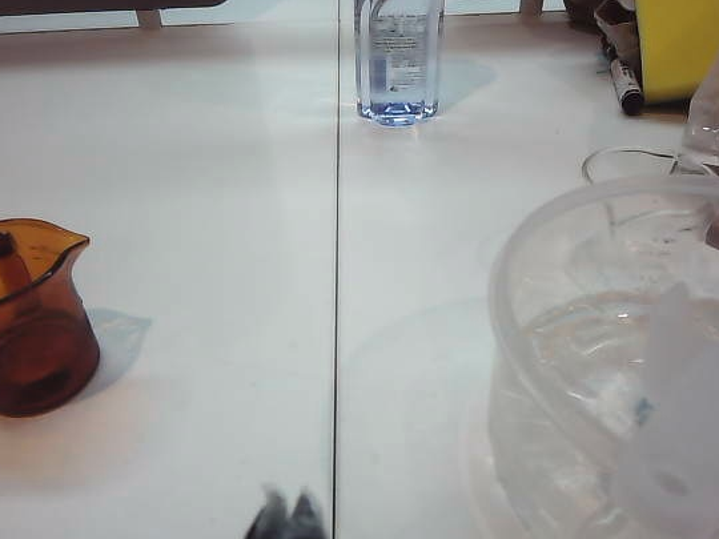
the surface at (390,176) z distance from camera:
39.1cm
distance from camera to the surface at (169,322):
28.8cm
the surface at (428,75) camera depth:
43.2cm
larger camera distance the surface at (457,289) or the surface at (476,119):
the surface at (476,119)
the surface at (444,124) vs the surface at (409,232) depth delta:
10.4cm
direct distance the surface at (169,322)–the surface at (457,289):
14.1cm
